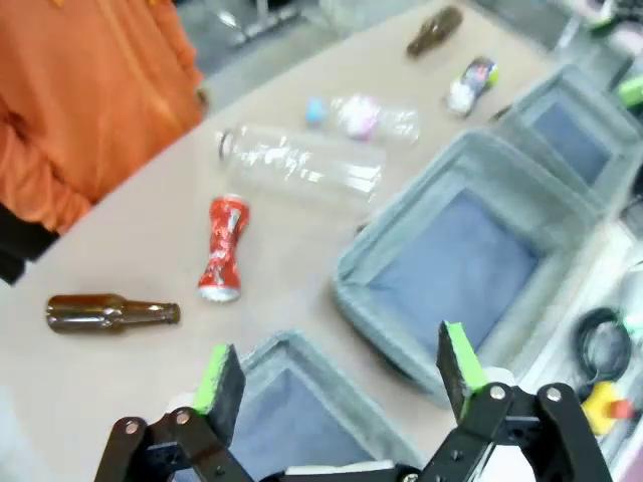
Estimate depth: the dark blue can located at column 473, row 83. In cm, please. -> 53.6 centimetres
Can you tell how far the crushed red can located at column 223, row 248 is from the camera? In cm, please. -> 42.4 centimetres
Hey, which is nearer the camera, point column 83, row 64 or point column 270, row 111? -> point column 83, row 64
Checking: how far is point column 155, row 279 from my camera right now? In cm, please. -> 45.1 centimetres
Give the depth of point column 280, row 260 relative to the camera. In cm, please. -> 46.6 centimetres
